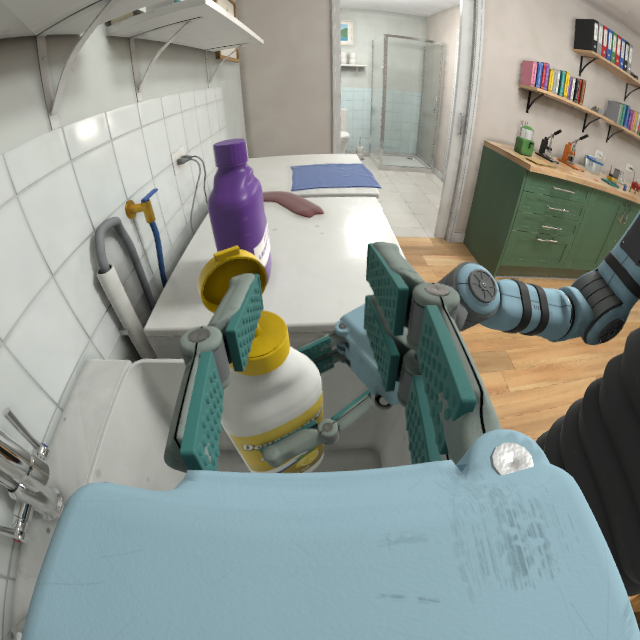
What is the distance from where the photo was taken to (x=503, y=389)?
1389 millimetres

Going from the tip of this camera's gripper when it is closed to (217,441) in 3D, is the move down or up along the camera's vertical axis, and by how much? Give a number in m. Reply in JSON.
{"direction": "down", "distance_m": 0.039}

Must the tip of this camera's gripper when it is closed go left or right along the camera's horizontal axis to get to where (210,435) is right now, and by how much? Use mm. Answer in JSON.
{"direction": "left", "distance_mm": 25}

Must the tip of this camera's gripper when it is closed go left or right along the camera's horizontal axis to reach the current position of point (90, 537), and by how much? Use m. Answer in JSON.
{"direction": "left", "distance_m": 0.028}

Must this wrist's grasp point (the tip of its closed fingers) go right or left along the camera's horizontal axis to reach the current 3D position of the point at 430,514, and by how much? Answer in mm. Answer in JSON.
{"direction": "right", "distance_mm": 16}

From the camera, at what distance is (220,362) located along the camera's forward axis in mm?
97

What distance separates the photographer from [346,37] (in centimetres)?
316.0

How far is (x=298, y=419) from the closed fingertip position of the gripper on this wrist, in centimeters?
11.5

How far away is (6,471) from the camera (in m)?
0.105

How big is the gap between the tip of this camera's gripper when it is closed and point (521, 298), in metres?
0.278

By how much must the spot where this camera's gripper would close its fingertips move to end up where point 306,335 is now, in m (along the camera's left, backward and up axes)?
(0.022, -0.433, -0.033)

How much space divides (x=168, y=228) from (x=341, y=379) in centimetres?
70.4

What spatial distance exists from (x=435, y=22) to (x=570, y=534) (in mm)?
5105

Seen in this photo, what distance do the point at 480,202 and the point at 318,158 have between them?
142.6 centimetres

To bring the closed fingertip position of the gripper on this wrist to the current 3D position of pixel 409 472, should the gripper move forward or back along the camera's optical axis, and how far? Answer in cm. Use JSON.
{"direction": "back", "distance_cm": 8.8}

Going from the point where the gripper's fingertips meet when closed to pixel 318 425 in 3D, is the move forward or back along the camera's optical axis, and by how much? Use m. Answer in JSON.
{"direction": "forward", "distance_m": 0.092}

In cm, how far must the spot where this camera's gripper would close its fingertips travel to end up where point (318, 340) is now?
13.4

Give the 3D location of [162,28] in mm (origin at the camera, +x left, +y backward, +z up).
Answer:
(378, -449, 700)

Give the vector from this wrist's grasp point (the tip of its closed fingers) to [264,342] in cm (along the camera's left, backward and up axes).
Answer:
(2.8, -3.8, -1.8)

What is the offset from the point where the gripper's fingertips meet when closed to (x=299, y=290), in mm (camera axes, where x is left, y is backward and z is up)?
(38, -484, 53)
